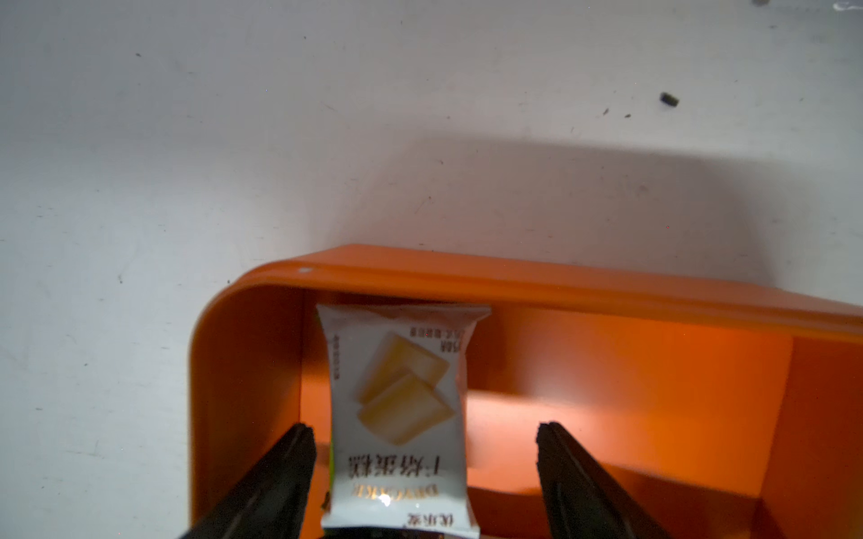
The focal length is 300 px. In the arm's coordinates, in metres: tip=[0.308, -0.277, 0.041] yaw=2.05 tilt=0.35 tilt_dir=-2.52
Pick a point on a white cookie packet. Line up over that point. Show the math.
White cookie packet: pixel (397, 405)
Spot straight below the gripper: (427, 435)
Gap right in the picture ≈ -0.009 m
Gap up in the picture ≈ 0.011 m
Picture right, in the arm's axes = (cos(yaw), sin(yaw)) = (cos(2.05), sin(2.05)) = (-0.461, 0.887)
Picture up, in the arm's axes = (-sin(yaw), cos(yaw)) = (-0.887, -0.461)
Move = gap right × picture right + gap up × picture up = -0.009 × (-0.461, 0.887) + 0.011 × (-0.887, -0.461) = (-0.006, -0.013) m
Target = tip + move = (0.308, -0.277) + (-0.006, -0.013) = (0.302, -0.290) m
Length of the move = √((-0.006)² + (-0.013)²) = 0.014 m
Lined up before the move (within 0.02 m)? 0.014 < 0.02, so yes
